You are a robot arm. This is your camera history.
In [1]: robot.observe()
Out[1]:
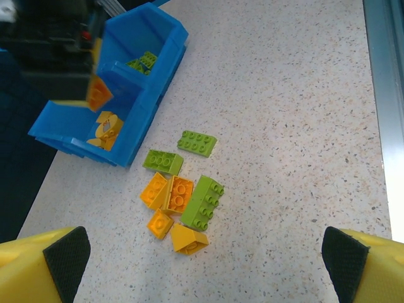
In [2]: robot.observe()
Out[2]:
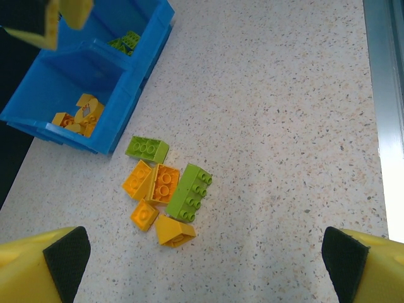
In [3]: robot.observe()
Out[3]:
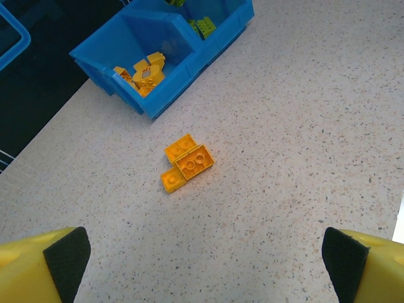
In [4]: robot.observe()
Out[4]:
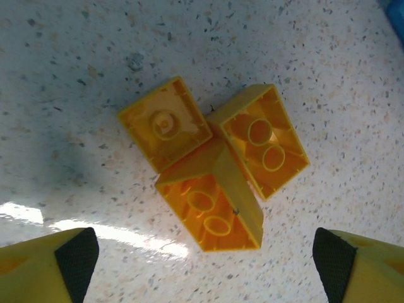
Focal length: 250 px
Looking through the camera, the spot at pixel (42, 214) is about 111 millimeters away.
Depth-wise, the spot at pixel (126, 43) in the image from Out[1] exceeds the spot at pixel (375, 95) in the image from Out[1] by 323 millimeters.
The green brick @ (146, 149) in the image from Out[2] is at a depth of 355 millimeters.
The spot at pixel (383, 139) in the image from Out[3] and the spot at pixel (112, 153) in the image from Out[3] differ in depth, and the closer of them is the spot at pixel (383, 139) in the image from Out[3].
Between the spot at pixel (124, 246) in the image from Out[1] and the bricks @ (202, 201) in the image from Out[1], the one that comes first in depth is the bricks @ (202, 201) in the image from Out[1].
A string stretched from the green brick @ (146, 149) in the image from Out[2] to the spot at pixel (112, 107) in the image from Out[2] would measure 100 millimeters.
